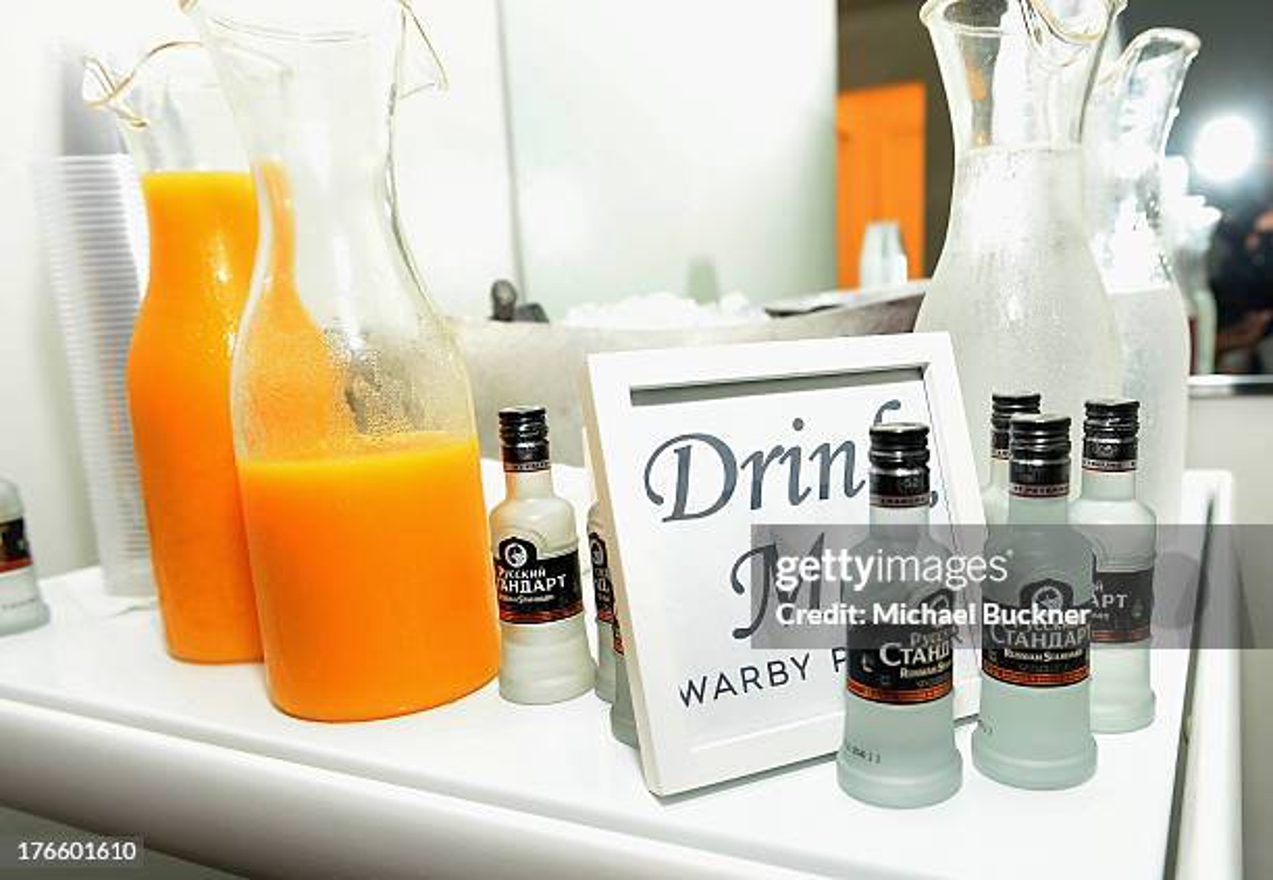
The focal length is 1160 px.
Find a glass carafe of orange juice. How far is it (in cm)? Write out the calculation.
Location: (190, 340)
Opposite edges: (173, 44), (206, 660)
Size in the image = √((206 - 173)² + (660 - 44)²) = 617 px
Real size ≈ 23.6 cm
Distance from the camera = focal length · real size / size in the image = 1160 · 23.6 / 617 = 44.4 cm
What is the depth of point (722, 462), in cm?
36.0
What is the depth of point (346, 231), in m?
0.399
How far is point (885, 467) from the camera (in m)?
0.315
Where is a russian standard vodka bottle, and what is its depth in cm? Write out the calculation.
Location: (899, 652)
Opposite edges: (899, 423), (899, 806)
Size in the image = 806 - 423 = 383 px
Real size ≈ 10.7 cm
Distance from the camera = focal length · real size / size in the image = 1160 · 10.7 / 383 = 32.4 cm
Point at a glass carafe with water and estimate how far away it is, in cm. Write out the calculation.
Location: (1138, 244)
Opposite edges: (1130, 44), (1159, 519)
Size in the image = √((1159 - 1130)² + (519 - 44)²) = 476 px
Real size ≈ 20.4 cm
Distance from the camera = focal length · real size / size in the image = 1160 · 20.4 / 476 = 49.7 cm
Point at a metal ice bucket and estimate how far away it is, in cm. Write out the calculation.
Location: (568, 350)
Opposite edges: (473, 383), (922, 296)
Size in the image = √((922 - 473)² + (383 - 296)²) = 457 px
Real size ≈ 23.4 cm
Distance from the camera = focal length · real size / size in the image = 1160 · 23.4 / 457 = 59.4 cm
